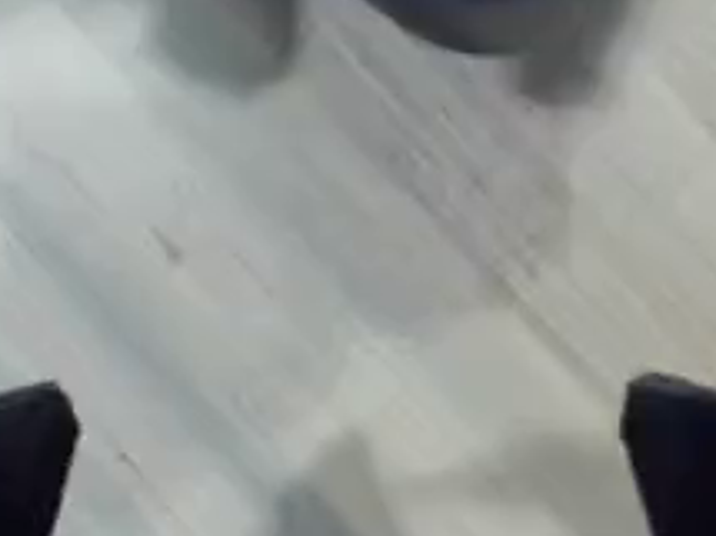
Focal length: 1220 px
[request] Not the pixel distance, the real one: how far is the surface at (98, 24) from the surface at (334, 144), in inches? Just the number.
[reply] 3.9
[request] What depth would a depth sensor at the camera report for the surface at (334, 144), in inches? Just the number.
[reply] 17.1
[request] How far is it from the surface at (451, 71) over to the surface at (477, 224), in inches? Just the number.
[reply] 2.2
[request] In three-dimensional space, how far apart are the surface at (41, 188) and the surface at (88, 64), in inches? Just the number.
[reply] 1.9
